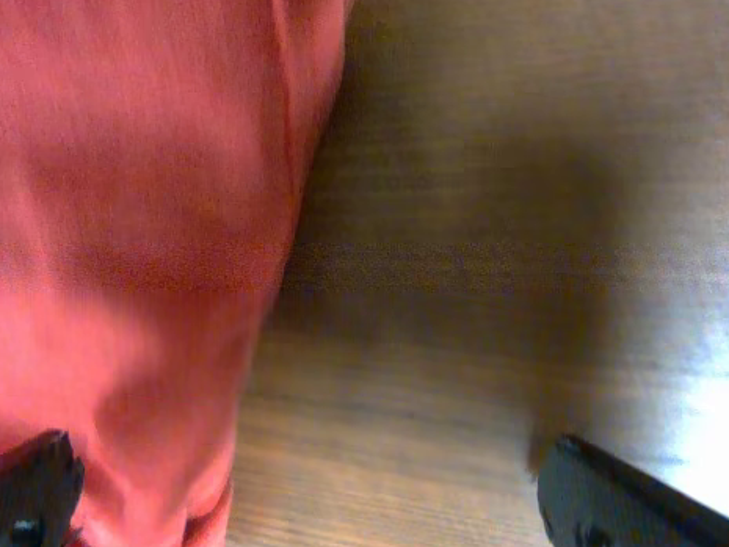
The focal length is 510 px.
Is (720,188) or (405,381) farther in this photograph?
(405,381)

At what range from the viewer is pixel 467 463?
4.30 inches

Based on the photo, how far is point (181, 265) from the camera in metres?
0.105

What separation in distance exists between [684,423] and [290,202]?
0.082 meters

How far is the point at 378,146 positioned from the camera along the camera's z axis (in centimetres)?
9.8

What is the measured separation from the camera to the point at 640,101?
3.41 inches

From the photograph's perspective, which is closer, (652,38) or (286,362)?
(652,38)

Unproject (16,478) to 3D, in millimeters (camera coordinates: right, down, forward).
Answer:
(-52, 31, 70)

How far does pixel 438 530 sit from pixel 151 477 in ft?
0.222

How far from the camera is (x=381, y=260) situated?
0.103 metres

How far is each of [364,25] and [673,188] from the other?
60 mm

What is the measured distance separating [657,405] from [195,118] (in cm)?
10.0

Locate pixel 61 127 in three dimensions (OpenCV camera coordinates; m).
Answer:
(-0.065, -0.032, 0.103)

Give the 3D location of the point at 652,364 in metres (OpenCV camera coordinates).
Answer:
(0.050, 0.016, 0.095)

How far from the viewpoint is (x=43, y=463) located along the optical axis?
78mm

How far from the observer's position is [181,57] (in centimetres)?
9.3

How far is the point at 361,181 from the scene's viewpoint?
0.101 meters

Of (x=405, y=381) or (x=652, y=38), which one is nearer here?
(x=652, y=38)

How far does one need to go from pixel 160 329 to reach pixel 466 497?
0.247 feet

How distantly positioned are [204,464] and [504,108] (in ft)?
0.335

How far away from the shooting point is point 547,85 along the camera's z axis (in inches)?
3.51
